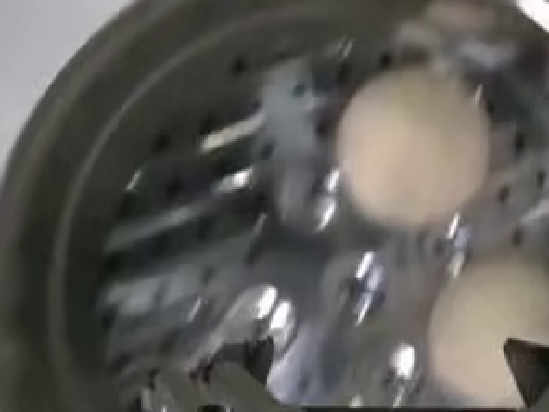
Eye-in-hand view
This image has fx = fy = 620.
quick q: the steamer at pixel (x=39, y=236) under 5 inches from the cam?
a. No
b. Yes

a.

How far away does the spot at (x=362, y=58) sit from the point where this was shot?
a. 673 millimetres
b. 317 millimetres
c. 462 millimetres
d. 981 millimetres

b.

